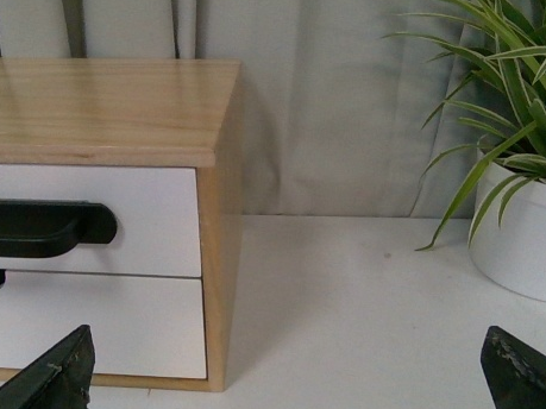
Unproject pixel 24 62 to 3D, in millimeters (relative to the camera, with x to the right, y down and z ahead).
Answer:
(-267, -153, 497)

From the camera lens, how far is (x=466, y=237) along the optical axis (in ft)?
1.981

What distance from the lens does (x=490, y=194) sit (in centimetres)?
45.6

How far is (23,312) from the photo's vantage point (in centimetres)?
33.1

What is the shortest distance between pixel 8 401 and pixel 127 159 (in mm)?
216

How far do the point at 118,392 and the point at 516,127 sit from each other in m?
0.450

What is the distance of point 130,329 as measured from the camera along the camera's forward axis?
33.7 cm

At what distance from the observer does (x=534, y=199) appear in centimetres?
45.2

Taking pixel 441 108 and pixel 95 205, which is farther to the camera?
pixel 441 108

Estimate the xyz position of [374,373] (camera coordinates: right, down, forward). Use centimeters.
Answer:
(8.6, 14.5, 40.3)

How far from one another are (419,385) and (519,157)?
22.7cm

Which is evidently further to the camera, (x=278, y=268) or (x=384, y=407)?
(x=278, y=268)

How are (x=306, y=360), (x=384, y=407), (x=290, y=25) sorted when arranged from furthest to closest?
(x=290, y=25) > (x=306, y=360) > (x=384, y=407)

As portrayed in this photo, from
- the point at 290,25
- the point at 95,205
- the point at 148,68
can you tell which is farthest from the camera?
the point at 290,25

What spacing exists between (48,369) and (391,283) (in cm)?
47.2

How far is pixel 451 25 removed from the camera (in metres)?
0.521

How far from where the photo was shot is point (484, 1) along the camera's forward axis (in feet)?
1.570

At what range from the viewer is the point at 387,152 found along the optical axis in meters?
0.599

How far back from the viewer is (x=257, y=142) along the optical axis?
582 mm

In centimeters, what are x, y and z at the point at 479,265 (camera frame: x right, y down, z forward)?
(22.8, 6.9, 53.7)

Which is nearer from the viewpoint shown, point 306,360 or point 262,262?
point 306,360

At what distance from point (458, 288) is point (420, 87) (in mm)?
229

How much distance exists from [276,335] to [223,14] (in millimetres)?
336
